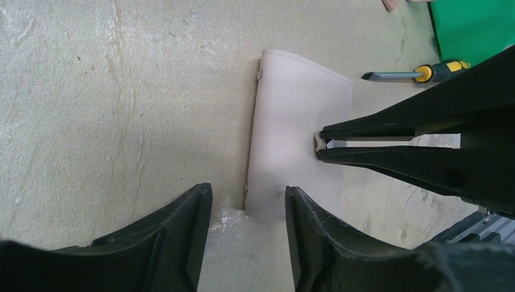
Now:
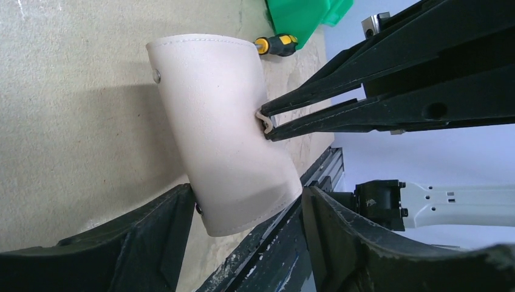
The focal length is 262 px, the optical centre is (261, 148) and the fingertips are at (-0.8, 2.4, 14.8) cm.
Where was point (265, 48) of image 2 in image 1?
[428, 76]
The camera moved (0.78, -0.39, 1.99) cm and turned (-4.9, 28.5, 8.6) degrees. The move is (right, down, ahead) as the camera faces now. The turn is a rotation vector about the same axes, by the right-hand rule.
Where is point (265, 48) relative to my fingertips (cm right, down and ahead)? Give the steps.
Same point in image 1: (428, 76)
Lens distortion: small
Without the rotation = (428, 76) rotated by (4.9, -28.5, -8.6) degrees = (270, 52)
Shift in x = 270 - 265 = 5 px, too small to triangulate
Depth by eye ≈ 30.6 cm
Right of the camera = (x - centre x) * depth / focal length = (265 - 261) * 30.6 / 262 = 0.5 cm
Down from the camera = (y - centre y) * depth / focal length = (48 - 148) * 30.6 / 262 = -11.7 cm
From the fingertips = (right, down, depth) - fingertips = (0.5, -11.7, 30.6) - (-0.8, 2.4, 14.8) = (1.3, -14.1, 15.8) cm
Between the fingers? no
